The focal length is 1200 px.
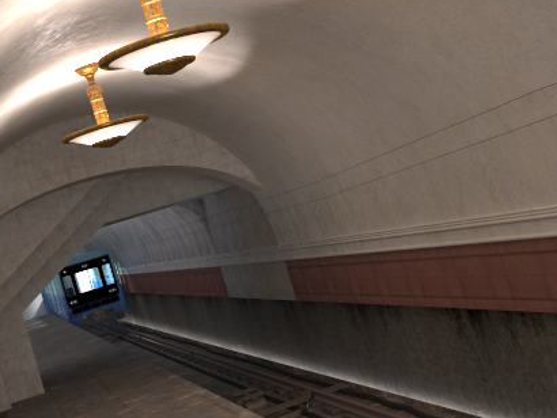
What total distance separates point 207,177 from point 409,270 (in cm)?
768

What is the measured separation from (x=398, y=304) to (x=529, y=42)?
632 centimetres

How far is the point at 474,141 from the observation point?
10926 mm

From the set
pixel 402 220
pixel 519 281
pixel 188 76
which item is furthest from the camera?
pixel 188 76

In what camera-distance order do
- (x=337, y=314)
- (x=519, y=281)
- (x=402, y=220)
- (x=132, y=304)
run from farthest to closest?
1. (x=132, y=304)
2. (x=337, y=314)
3. (x=402, y=220)
4. (x=519, y=281)

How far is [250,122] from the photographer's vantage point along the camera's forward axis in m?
16.2

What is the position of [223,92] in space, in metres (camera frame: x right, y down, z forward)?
(-0.70, -1.49, 15.33)

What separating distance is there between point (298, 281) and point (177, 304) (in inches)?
583

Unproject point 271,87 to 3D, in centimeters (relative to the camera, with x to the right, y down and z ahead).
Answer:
(-9, -143, 1408)

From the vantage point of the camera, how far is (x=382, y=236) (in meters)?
14.5

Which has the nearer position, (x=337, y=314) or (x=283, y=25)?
(x=283, y=25)

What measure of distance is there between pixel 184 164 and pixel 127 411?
4.81 m

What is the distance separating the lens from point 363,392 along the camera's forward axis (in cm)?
1734

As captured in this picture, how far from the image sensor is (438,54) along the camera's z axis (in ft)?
33.6

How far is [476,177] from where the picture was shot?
37.0 feet

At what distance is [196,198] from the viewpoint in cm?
2298

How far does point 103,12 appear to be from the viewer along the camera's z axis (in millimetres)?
10741

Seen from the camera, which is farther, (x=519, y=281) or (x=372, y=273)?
(x=372, y=273)

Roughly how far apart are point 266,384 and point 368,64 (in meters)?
9.84

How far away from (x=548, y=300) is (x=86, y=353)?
16517 mm

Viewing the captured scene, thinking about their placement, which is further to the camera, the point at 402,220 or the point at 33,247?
the point at 33,247

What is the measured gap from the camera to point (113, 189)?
20.7 meters

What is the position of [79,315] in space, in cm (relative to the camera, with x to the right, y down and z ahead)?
(-717, 381, 4363)
